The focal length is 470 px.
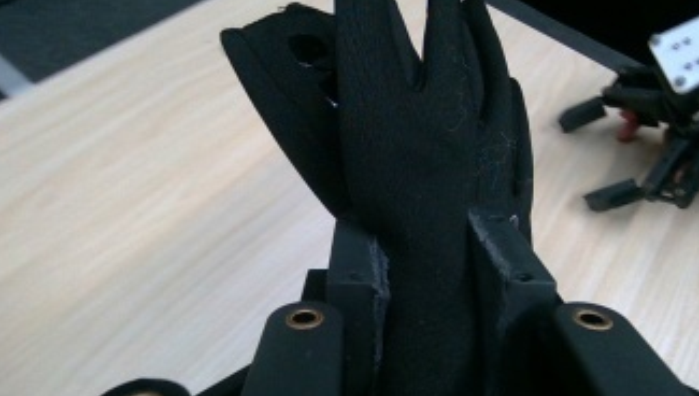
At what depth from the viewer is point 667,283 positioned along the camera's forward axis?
34.8 centimetres

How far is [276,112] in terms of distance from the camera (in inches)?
4.62

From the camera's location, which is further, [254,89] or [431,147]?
[254,89]

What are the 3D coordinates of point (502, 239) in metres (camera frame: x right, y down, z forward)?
(0.029, 0.008, 0.087)

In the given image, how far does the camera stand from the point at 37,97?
408 mm

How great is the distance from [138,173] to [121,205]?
3.1 centimetres

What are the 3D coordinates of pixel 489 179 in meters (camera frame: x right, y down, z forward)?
(0.033, -0.004, 0.108)

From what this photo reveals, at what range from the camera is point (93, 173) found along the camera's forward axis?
36.9 cm

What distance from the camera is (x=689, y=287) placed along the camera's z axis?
0.35 metres

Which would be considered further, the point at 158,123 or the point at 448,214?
the point at 158,123

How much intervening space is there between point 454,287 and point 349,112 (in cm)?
4.2

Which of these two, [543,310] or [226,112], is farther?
[226,112]

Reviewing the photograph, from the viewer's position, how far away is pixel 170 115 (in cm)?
40.8

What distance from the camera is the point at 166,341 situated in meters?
0.30

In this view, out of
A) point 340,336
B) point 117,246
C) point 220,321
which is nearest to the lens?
point 340,336

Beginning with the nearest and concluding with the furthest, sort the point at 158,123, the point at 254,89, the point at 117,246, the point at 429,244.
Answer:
1. the point at 429,244
2. the point at 254,89
3. the point at 117,246
4. the point at 158,123

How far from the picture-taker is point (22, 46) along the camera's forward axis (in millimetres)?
1365

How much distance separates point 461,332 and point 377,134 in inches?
1.68

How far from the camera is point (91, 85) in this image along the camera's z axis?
0.42 meters

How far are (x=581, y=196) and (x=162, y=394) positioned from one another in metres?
0.40

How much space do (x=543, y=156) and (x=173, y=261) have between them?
32.1cm

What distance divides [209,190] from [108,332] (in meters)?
0.12

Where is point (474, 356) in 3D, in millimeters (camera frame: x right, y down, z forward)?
(23, 29, 84)
